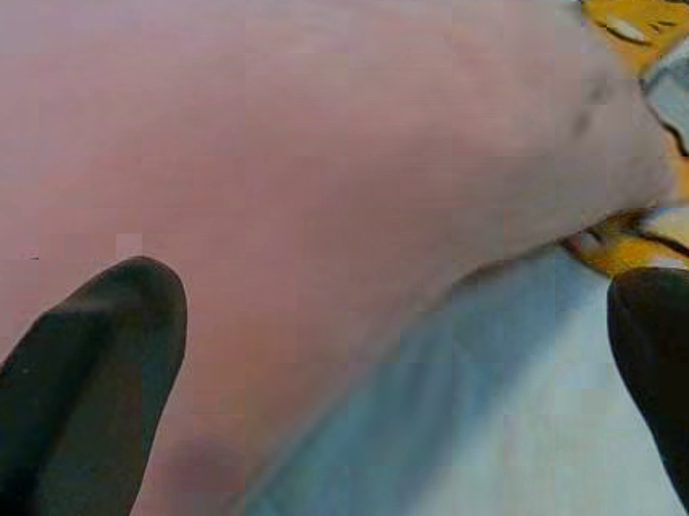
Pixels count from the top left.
What depth would a depth sensor at the camera report for point x=673, y=357? Measure in centimetres. Reply in plain English.
Its depth is about 8.8 cm.

how far away is point x=520, y=312 from the camera in this shot
Measure in centimetres. Reply in plain English.
32.9 cm or so.

Work out which of point x=683, y=87 and point x=170, y=376 is closer to the camera. Reply in plain English.
Closer: point x=170, y=376

